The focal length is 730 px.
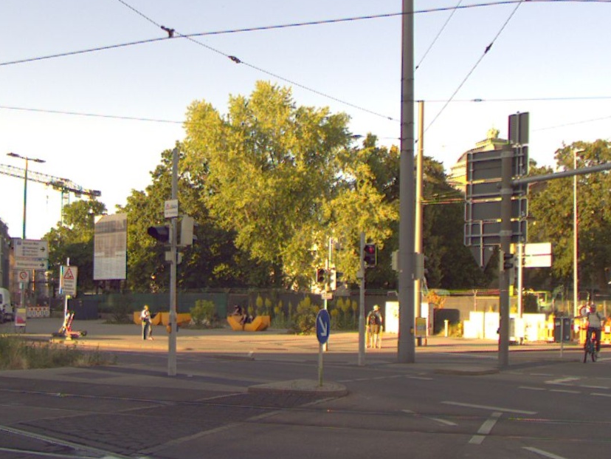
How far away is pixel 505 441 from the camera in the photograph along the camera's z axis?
8.25 metres

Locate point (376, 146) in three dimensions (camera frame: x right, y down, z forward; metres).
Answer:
(7.42, -8.62, 83.00)

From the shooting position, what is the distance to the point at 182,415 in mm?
9225

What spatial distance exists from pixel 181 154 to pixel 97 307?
15579 mm

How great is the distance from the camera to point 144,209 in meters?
71.8

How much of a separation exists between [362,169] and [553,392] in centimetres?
5448

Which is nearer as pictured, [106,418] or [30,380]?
[106,418]

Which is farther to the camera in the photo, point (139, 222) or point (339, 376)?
point (139, 222)

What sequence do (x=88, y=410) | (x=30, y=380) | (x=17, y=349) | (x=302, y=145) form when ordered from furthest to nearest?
1. (x=302, y=145)
2. (x=17, y=349)
3. (x=30, y=380)
4. (x=88, y=410)

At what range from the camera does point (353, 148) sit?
6794 cm

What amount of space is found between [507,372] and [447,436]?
9.46 metres

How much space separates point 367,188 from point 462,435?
177 feet

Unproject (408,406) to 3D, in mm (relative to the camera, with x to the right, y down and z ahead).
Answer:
(1509, 2529, 11090)

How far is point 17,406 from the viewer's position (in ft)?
31.3

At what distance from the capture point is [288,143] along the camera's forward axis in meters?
65.8

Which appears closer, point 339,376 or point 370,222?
point 339,376

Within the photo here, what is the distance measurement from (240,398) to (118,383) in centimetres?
245

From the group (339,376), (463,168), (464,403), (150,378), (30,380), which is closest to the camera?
(464,403)

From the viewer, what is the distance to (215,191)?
220 ft

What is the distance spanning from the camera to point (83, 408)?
31.6ft

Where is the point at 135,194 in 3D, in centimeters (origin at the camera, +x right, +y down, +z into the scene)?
(-1773, -355, 7469)

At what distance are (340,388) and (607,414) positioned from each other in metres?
3.88

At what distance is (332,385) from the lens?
40.2 ft
